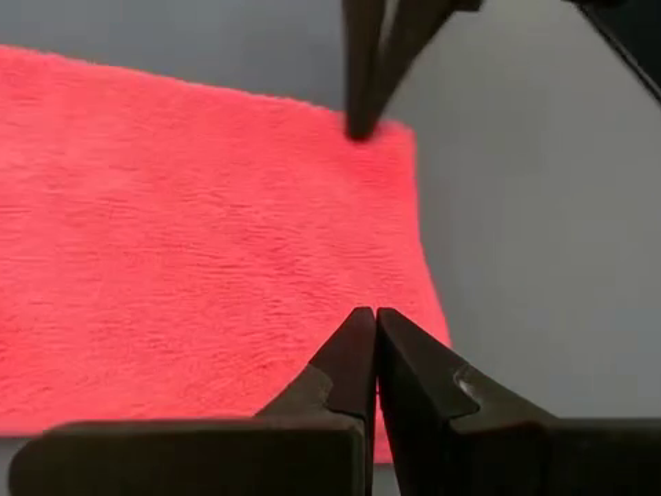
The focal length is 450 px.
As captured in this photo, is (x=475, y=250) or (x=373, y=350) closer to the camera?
(x=373, y=350)

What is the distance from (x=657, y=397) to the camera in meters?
0.179

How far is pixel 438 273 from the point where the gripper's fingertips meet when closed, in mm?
80

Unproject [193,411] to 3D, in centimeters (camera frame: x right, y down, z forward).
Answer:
(-4.0, 4.8, 13.0)

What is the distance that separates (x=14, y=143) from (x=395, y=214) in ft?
0.477

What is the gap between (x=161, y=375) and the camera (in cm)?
13.3

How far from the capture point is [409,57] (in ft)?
0.571

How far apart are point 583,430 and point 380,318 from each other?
0.211 feet

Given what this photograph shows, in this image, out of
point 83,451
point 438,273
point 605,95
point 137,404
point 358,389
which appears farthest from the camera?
point 605,95

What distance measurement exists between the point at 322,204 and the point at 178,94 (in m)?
0.077

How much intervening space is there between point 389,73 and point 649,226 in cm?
17.0

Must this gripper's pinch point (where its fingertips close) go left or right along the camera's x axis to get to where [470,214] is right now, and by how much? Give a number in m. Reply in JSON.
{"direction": "right", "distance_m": 0.053}

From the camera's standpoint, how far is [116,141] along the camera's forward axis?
0.170 metres

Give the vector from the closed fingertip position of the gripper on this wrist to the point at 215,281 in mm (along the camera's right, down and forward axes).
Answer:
(-50, -9, 43)

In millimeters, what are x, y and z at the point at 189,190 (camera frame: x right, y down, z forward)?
(-53, -21, 167)

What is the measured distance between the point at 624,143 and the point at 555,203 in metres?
0.092

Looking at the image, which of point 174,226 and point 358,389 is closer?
point 358,389

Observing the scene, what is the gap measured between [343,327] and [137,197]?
0.342 ft

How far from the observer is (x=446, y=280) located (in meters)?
0.181

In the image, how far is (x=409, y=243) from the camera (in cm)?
18.2

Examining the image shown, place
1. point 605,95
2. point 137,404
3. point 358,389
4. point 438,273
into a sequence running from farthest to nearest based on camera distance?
1. point 605,95
2. point 438,273
3. point 137,404
4. point 358,389

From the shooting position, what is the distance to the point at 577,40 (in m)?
0.328

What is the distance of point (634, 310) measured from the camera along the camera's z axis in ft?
0.658

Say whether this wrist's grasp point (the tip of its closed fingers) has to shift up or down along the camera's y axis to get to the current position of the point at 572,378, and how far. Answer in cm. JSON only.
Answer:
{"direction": "down", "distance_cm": 3.1}

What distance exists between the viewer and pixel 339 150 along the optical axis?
0.198 meters

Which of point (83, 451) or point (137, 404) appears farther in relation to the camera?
point (137, 404)

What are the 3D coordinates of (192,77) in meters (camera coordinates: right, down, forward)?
(-0.063, -0.077, 0.202)
